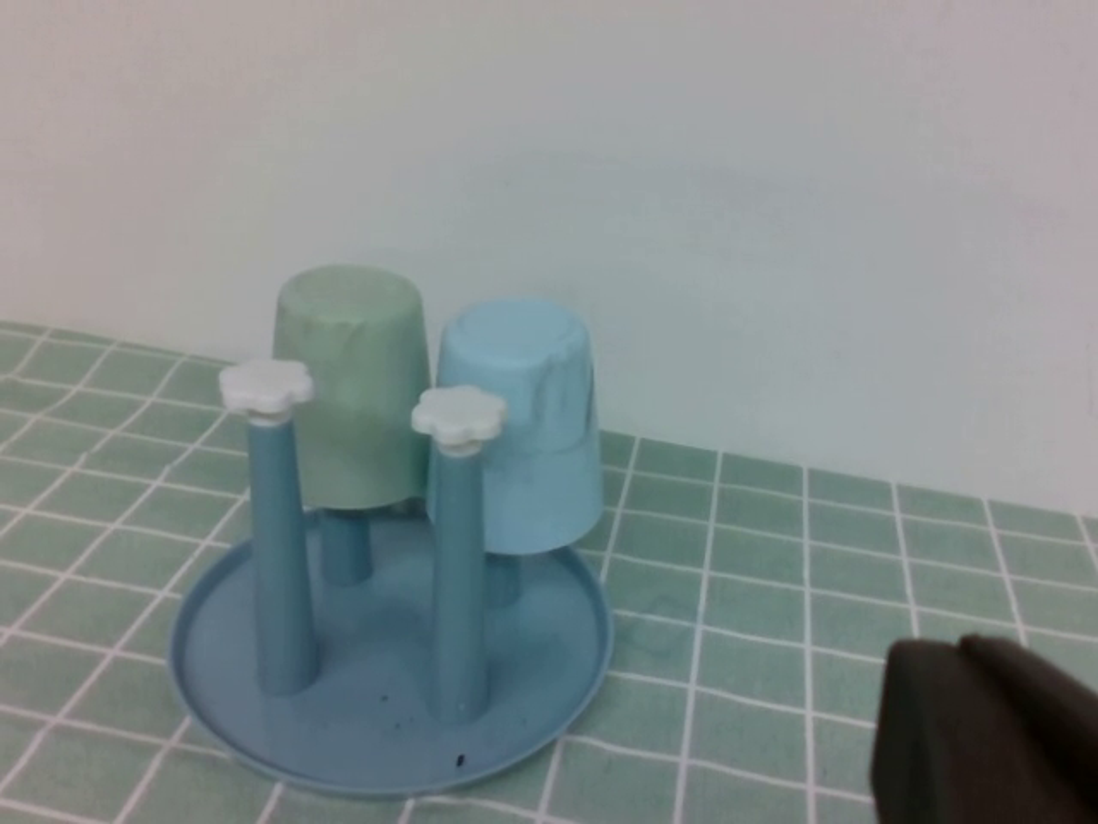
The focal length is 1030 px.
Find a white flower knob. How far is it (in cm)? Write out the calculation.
Position in the image: (458, 416)
Edge pixels: (412, 421), (503, 421)
Span in the image = 503 − 412 = 91 px
True span ≈ 2.6 cm
Depth = focal length × true span / span in the image = 1030 × 2.6 / 91 = 29.4 cm
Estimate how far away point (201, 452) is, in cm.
46.1
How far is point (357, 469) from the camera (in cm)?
35.2
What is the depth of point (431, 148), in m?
0.46
